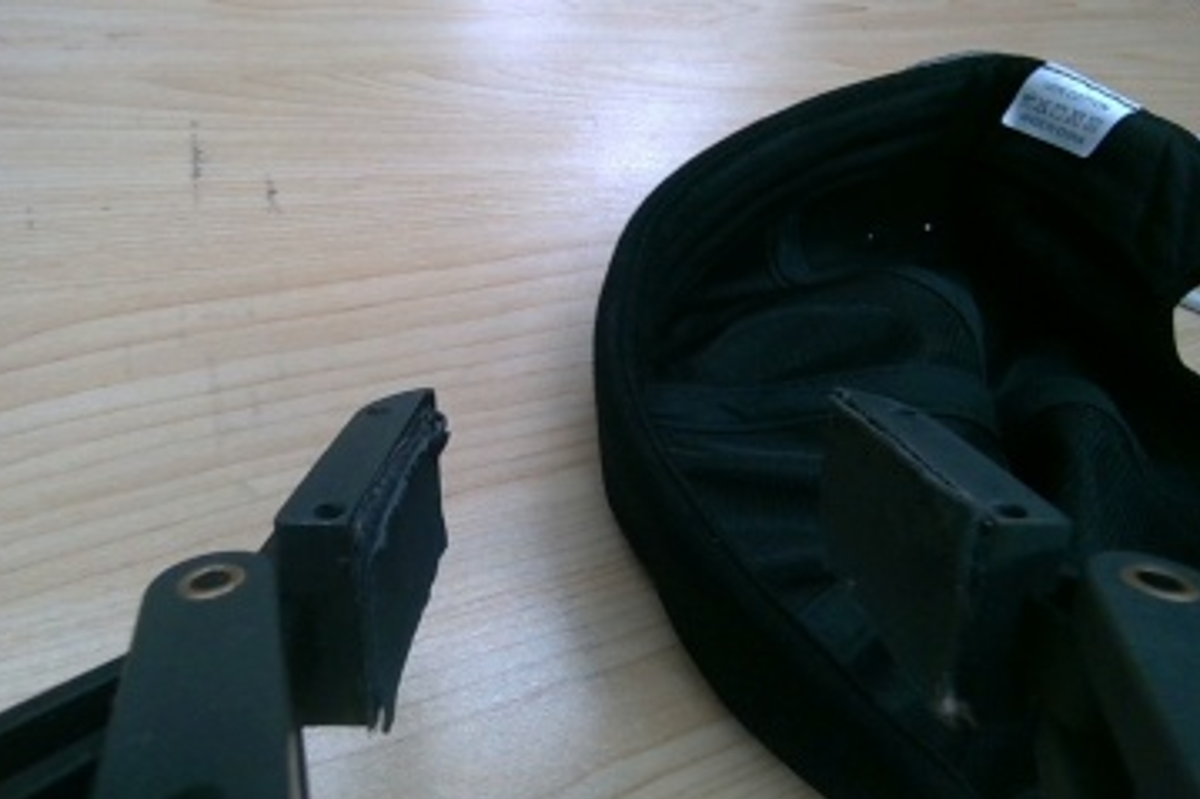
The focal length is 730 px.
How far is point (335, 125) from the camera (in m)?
0.247
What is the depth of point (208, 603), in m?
0.064
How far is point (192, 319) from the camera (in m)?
0.188
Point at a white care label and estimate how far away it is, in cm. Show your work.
Position in the image: (1064, 108)
Edge pixels: (1021, 88), (1108, 132)
Size in pixels = √((1108 - 1021)² + (132 - 88)²) = 97 px
Real size ≈ 2.6 cm
Depth = focal length × real size / size in pixels = 730 × 2.6 / 97 = 19.6 cm
